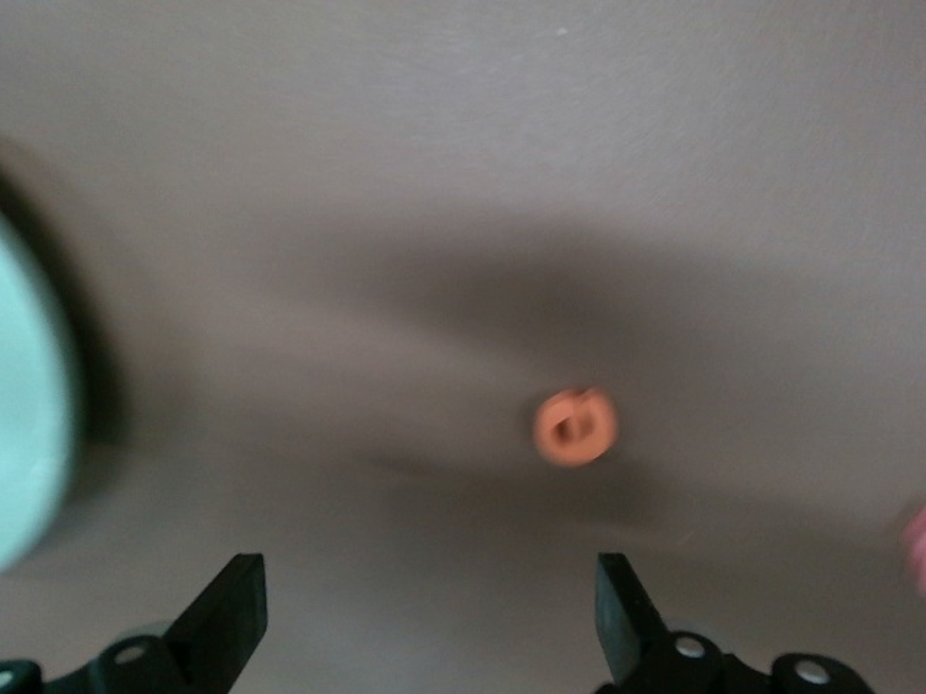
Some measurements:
Query: Sideways, where's the pale mint-green plate near (36, 353) compared to the fingertips? In centimetres, please.
Result: 13.9 cm left
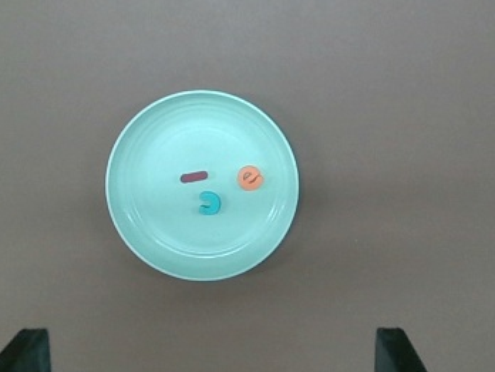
Query: Sideways, where's the round pale mint-green plate near (214, 133) compared to the fingertips? In centimetres, please.
Result: 2.7 cm left
